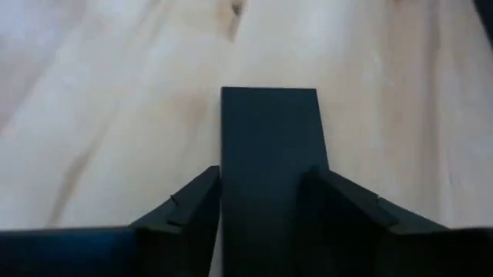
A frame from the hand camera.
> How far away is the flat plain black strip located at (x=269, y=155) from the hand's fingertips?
About 0.4 inches from the flat plain black strip located at (x=269, y=155).
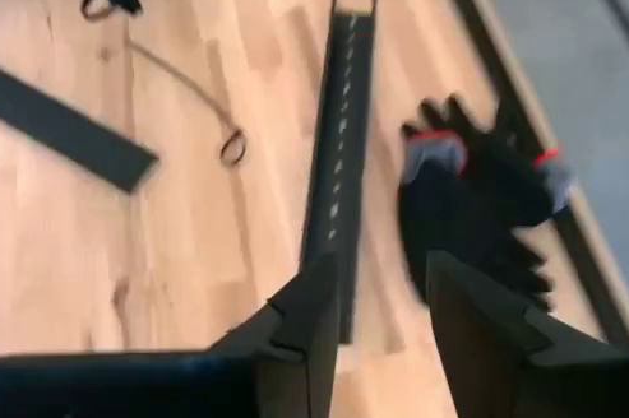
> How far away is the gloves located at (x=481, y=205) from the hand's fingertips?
About 12.2 inches from the gloves located at (x=481, y=205).
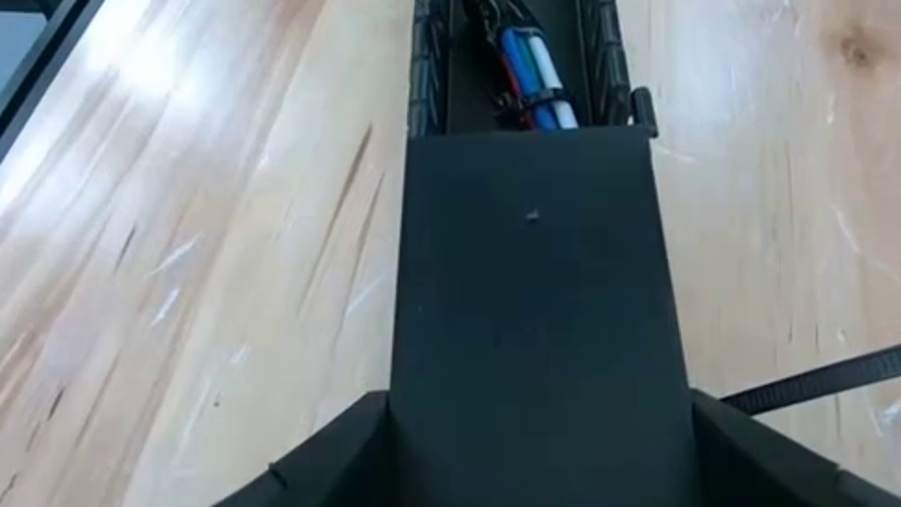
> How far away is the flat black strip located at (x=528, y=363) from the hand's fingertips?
About 0.6 inches from the flat black strip located at (x=528, y=363).
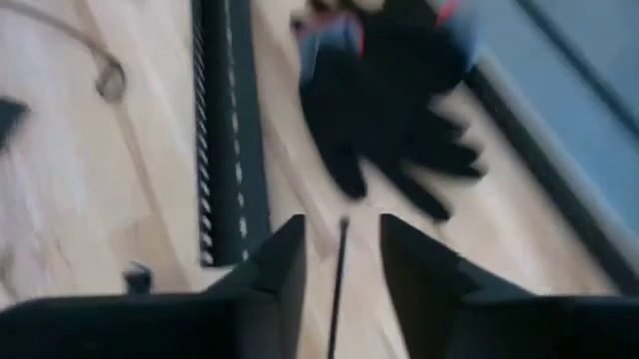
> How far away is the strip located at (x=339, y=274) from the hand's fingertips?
About 7.0 inches from the strip located at (x=339, y=274).
